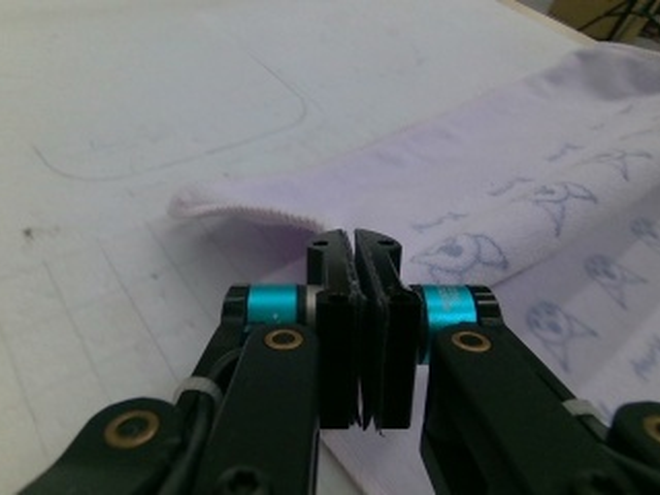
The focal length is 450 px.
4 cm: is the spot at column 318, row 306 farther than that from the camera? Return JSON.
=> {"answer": true}
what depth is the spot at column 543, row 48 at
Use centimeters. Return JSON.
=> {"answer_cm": 43}
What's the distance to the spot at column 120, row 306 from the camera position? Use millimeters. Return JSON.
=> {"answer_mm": 150}
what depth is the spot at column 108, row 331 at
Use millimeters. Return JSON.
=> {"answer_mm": 143}
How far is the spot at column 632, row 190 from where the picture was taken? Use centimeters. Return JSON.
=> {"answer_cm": 23}
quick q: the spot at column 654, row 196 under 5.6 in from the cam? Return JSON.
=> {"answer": false}
